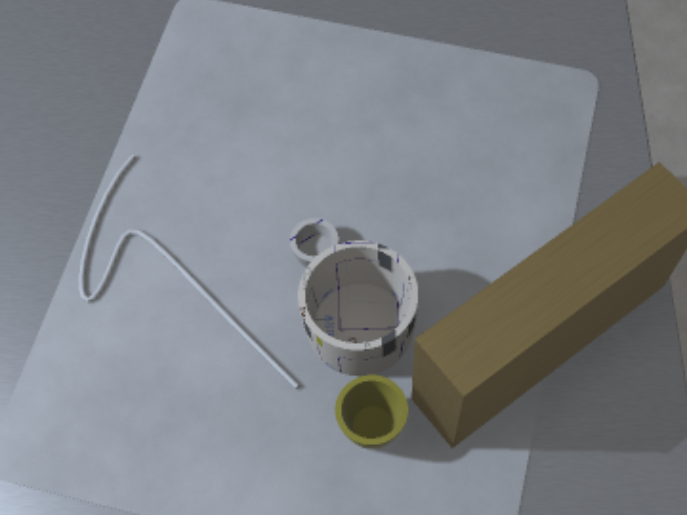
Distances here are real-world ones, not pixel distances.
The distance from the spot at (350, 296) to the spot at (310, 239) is 0.054 meters.
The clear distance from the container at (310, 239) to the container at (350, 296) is 0.013 meters.
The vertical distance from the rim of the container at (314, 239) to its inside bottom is 0.013 meters.
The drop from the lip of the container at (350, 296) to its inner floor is 0.053 meters.
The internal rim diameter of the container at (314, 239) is 0.026 meters.
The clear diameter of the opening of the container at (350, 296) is 0.069 meters.
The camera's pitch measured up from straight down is 27°.
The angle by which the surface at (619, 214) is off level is 0°.
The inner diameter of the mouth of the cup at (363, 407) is 0.039 meters.
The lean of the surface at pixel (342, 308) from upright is 90°.
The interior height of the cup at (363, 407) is 0.034 meters.
